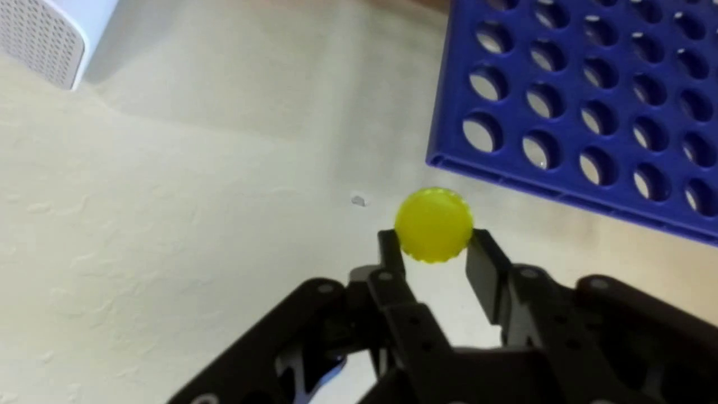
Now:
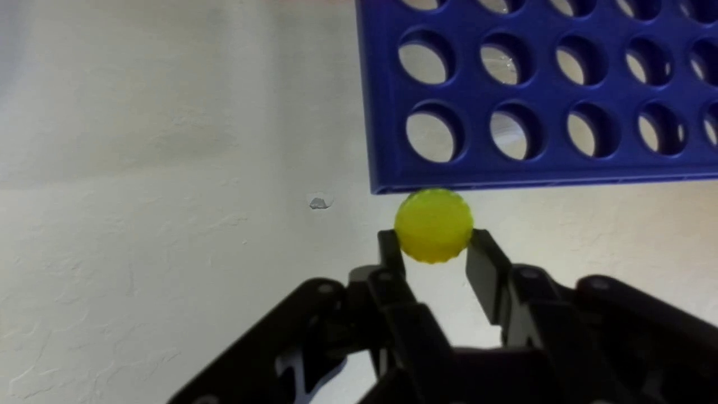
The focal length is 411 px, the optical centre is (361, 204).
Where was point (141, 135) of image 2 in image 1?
[237, 106]
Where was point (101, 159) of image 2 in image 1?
[202, 115]
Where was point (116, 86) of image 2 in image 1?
[232, 66]
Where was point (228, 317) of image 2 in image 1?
[259, 269]
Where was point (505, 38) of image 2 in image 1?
[545, 89]
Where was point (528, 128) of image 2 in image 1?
[550, 153]
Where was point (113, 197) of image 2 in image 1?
[201, 146]
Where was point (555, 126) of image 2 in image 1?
[571, 154]
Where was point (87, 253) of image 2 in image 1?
[168, 181]
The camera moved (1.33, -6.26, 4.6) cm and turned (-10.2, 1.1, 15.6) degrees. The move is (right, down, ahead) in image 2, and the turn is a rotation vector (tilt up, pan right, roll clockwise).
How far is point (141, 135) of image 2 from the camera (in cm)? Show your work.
In image 1: (237, 106)
Lens distortion: small
Corrected for the turn = (237, 106) rotated by (10.2, -1.1, -15.6) degrees = (188, 66)
Parallax in y = 66 - 135 = -69 px
Pixels from centre = 66 - 204 = -138 px
Depth = (focal length * move down - pixels from centre * move ahead) / parallax = (411 * (-6.26) - (-138) * 4.6) / (-69) = (-2572.86 - (-634.8)) / (-69) = -1938.06 / (-69) = 28.1 cm
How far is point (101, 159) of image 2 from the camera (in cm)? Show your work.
In image 1: (202, 115)
Lens distortion: small
Corrected for the turn = (202, 115) rotated by (10.2, -1.1, -15.6) degrees = (156, 85)
Parallax in y = 85 - 159 = -74 px
Pixels from centre = 85 - 204 = -119 px
Depth = (focal length * move down - pixels from centre * move ahead) / parallax = (411 * (-6.26) - (-119) * 4.6) / (-74) = (-2572.86 - (-547.4)) / (-74) = -2025.46 / (-74) = 27.4 cm
